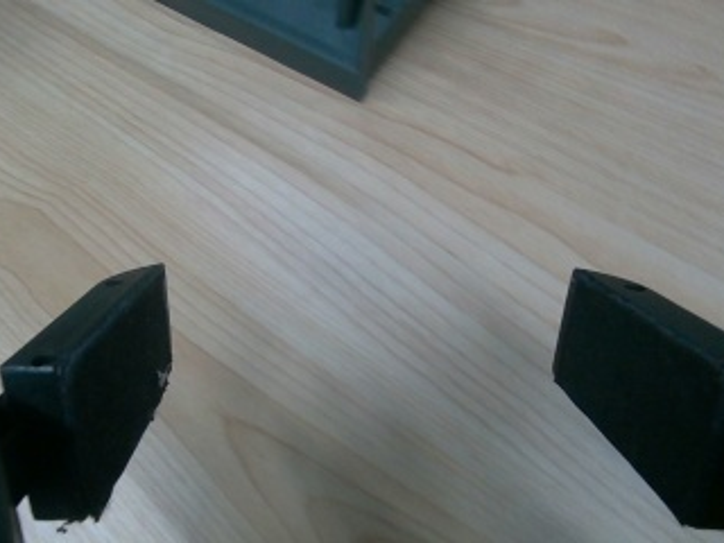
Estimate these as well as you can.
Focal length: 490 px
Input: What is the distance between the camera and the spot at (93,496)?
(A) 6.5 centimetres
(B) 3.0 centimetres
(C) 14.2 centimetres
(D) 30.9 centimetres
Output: (A)
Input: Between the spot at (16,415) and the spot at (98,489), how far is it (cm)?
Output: 1.6 centimetres
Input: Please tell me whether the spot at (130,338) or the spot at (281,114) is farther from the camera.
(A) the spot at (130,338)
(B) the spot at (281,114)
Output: (B)
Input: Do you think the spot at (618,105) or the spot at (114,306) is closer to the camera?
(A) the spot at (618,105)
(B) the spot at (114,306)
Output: (B)
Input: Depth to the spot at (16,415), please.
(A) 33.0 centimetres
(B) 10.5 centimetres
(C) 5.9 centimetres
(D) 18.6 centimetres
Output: (C)
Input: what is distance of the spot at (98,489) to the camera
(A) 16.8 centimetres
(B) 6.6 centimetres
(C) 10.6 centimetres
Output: (B)
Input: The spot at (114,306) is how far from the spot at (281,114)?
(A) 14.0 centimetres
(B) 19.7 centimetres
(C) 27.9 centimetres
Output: (A)
